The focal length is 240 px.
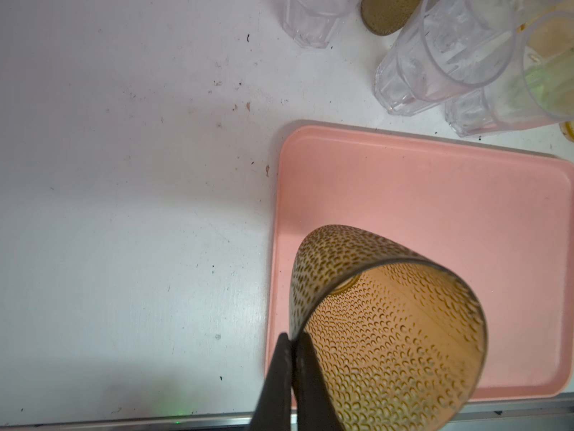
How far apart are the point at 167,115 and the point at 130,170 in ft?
0.199

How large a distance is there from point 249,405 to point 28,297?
0.746ft

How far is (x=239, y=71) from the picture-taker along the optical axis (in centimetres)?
24.4

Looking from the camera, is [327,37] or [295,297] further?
[327,37]

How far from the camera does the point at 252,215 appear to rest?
9.79 inches

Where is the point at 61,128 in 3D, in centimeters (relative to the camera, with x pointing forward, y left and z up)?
(22.5, 20.6, 7.4)

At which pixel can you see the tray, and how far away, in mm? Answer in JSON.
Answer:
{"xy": [448, 208], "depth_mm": 276}

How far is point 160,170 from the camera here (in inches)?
9.31

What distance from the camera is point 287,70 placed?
0.823ft

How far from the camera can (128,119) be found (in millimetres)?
232

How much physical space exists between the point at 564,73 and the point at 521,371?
0.318m

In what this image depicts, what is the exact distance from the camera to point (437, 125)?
0.905 ft

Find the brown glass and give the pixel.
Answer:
(389, 336)

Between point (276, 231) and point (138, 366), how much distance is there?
0.588 ft

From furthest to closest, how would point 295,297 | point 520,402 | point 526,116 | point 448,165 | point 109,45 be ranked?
point 520,402
point 448,165
point 109,45
point 526,116
point 295,297

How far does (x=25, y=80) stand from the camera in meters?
0.220

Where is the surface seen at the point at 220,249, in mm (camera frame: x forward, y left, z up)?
(245, 67, -32)

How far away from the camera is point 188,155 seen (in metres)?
0.239

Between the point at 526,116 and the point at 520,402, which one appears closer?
the point at 526,116
